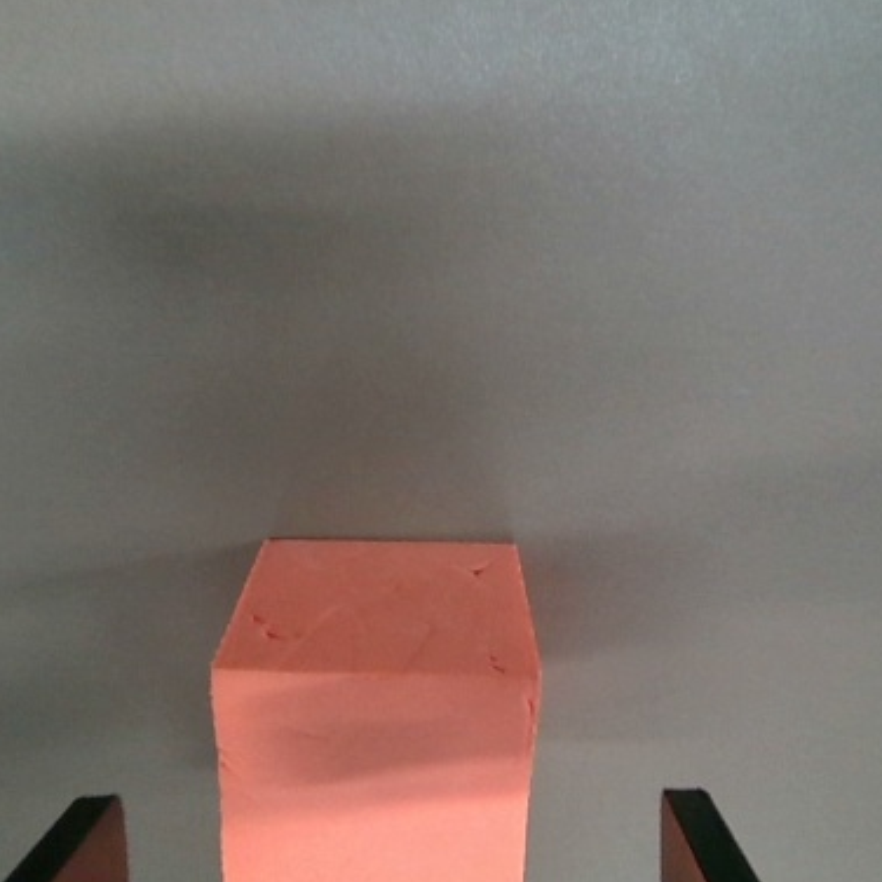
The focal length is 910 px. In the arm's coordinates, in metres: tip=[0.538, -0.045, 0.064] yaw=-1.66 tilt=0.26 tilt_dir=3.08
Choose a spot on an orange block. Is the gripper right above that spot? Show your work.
Orange block: pixel (378, 667)
Going straight down, the gripper lands at: (397, 759)
Offset right in the picture ≈ -0.003 m
Offset up in the picture ≈ 0.018 m
Picture right, in the arm's axes = (cos(yaw), sin(yaw)) = (cos(-1.66), sin(-1.66)) = (-0.089, -0.996)
Picture up, in the arm's axes = (-sin(yaw), cos(yaw)) = (0.996, -0.089)
Move = offset right × picture right + offset up × picture up = -0.003 × (-0.089, -0.996) + 0.018 × (0.996, -0.089) = (0.018, 0.001) m
Target = tip + move = (0.538, -0.045) + (0.018, 0.001) = (0.556, -0.044) m
Distance to move = √(0.018² + 0.001²) = 0.018 m
Lined up (within 0.02 m)? 0.018 < 0.02, so yes
